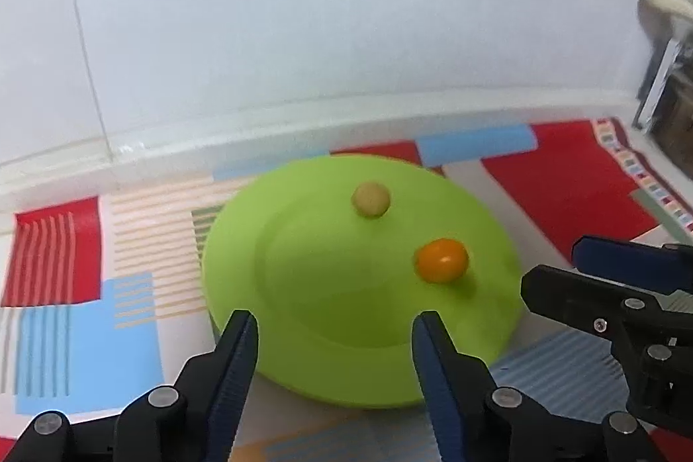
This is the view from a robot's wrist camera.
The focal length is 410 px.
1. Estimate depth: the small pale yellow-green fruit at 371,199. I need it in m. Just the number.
0.308
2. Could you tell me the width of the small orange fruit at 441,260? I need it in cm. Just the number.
3.8
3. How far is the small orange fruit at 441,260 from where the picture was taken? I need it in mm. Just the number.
258
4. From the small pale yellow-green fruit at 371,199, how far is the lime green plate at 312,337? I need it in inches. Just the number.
4.7
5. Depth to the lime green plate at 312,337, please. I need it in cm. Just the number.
23.6
